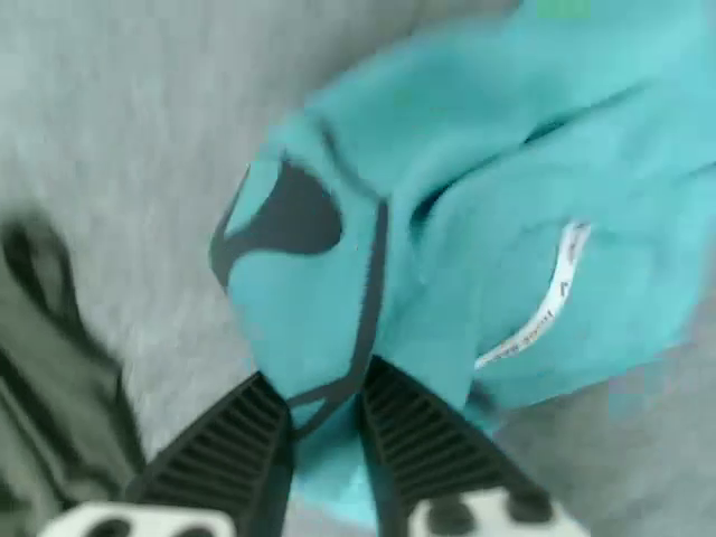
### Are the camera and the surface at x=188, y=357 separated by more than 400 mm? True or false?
False

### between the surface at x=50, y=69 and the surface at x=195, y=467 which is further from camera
Comparing how far the surface at x=50, y=69 and the surface at x=195, y=467 are from the camera, the farther is the surface at x=50, y=69.

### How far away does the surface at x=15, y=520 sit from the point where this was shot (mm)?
From the lens, the surface at x=15, y=520 is about 230 mm away.

